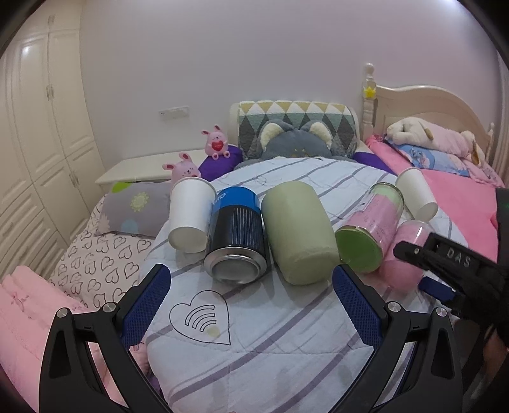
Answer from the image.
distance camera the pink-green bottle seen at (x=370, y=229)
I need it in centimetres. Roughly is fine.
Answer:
Estimated at 17 cm.
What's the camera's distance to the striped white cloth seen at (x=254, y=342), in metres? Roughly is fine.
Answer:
Roughly 0.15 m.
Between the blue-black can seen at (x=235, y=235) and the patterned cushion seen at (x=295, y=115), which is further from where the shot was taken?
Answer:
That's the patterned cushion.
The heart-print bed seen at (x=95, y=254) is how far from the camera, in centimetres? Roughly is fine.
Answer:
Roughly 78 cm from the viewpoint.
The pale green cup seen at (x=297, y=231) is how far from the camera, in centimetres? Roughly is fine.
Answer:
Its depth is about 18 cm.
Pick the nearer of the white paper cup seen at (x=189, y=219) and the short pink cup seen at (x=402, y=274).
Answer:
The short pink cup, I think.
